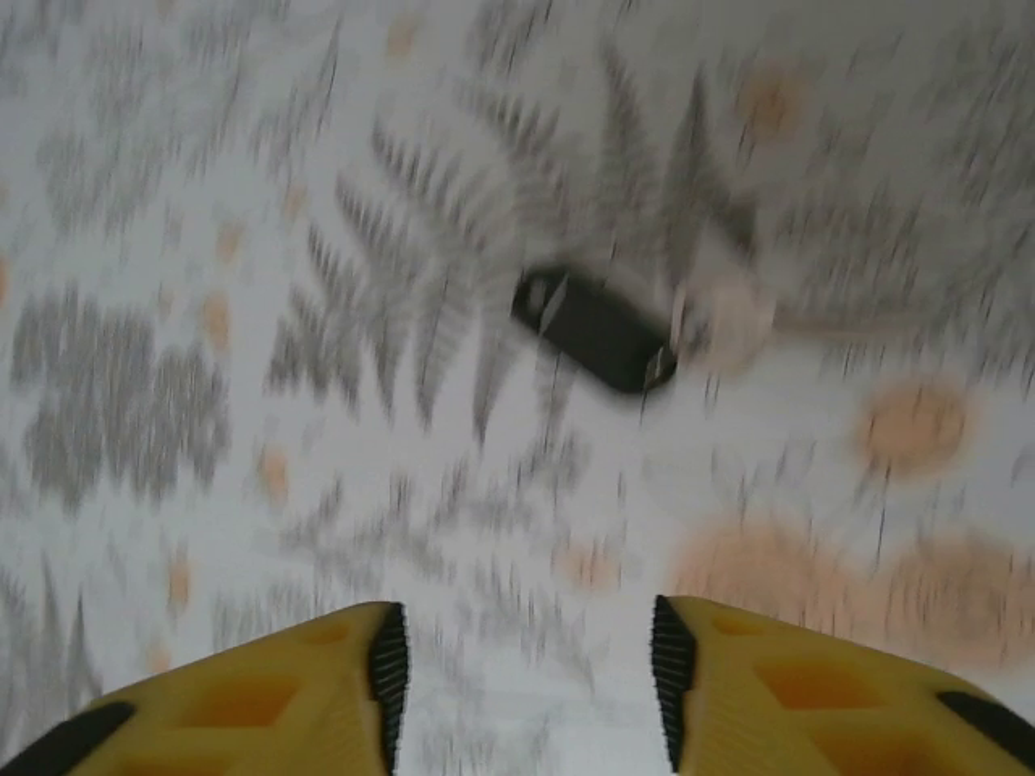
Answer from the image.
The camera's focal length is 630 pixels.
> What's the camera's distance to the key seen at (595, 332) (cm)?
Around 16.2cm
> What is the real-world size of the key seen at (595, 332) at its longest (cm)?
Around 4.8cm
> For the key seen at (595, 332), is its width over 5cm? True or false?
False
